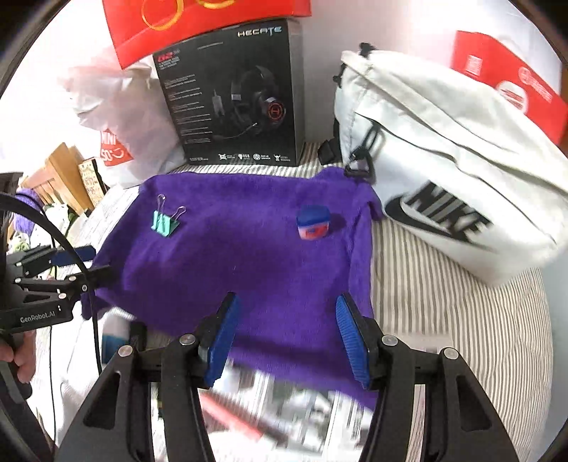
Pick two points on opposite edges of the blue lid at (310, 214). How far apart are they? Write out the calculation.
True size ≈ 3.5 cm
Edge pixels: (296, 216), (330, 213)
Apparent size = sqrt((330 - 296)^2 + (216 - 213)^2) = 34 px
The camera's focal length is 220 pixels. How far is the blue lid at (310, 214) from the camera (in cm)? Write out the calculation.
Depth = focal length * true size / apparent size = 220 * 3.5 / 34 = 22.6 cm
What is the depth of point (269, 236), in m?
0.252
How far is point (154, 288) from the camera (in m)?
0.221
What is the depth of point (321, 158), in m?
0.344
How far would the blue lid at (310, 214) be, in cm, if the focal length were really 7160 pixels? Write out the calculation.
Depth = focal length * true size / apparent size = 7160 * 3.5 / 34 = 737.1 cm
